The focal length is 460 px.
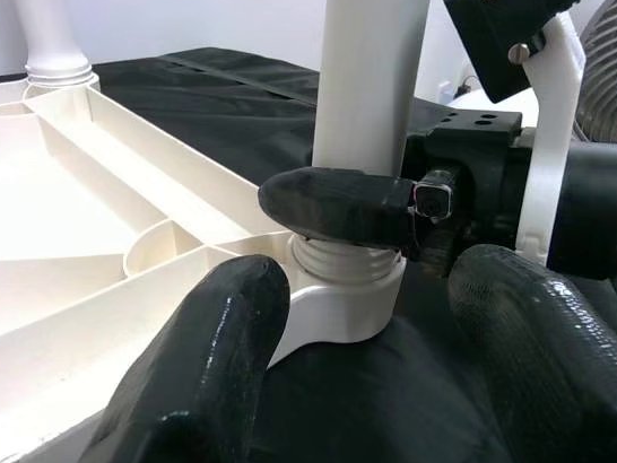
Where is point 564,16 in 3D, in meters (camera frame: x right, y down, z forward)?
(0.066, -0.055, 0.114)

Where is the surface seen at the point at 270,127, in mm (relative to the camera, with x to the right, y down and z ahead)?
(-33, -94, 415)

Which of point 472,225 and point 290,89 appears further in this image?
point 290,89

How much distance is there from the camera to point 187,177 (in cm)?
26.6

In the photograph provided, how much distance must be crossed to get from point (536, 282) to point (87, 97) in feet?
1.242

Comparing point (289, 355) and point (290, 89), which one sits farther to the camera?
point (290, 89)

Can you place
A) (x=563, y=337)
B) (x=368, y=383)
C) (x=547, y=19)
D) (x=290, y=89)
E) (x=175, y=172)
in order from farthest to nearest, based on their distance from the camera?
(x=290, y=89) > (x=175, y=172) > (x=368, y=383) > (x=547, y=19) > (x=563, y=337)

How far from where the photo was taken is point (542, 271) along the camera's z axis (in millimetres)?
73

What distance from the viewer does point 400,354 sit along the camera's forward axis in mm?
189

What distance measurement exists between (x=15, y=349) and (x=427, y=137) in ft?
0.471

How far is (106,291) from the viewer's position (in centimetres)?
15.1

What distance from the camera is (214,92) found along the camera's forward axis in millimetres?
501

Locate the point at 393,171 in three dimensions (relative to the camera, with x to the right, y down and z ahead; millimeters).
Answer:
(31, -22, 162)

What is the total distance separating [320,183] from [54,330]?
9.4cm

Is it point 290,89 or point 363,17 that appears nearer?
point 363,17

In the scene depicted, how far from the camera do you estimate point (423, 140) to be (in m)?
0.156

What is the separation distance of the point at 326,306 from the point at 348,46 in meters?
0.093

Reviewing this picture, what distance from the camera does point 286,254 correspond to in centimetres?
18.8

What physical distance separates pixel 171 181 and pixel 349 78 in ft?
0.524

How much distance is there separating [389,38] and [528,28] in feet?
0.135

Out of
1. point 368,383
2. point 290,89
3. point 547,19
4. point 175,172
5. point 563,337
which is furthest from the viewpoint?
point 290,89

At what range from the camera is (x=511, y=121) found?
0.147 metres

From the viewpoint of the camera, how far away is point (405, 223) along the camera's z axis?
0.443 ft
